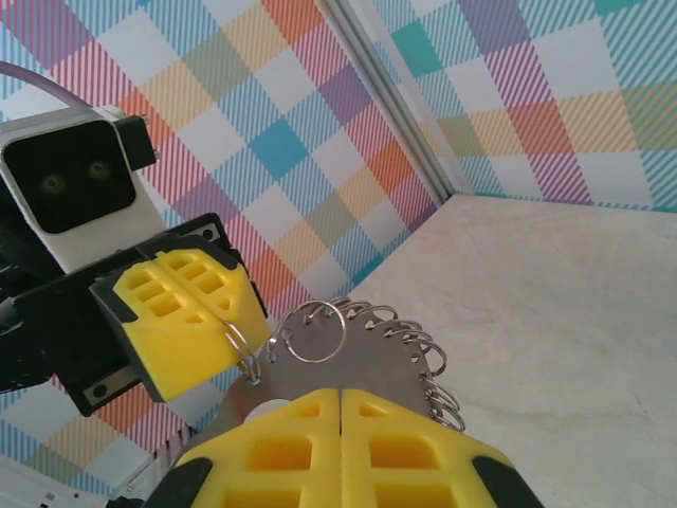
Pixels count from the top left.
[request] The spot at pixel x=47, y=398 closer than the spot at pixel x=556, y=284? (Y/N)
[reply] N
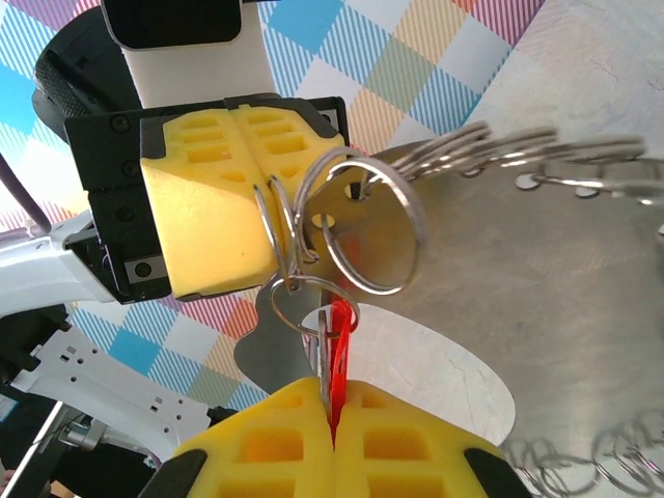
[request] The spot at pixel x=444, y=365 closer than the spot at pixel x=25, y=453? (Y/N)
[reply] Y
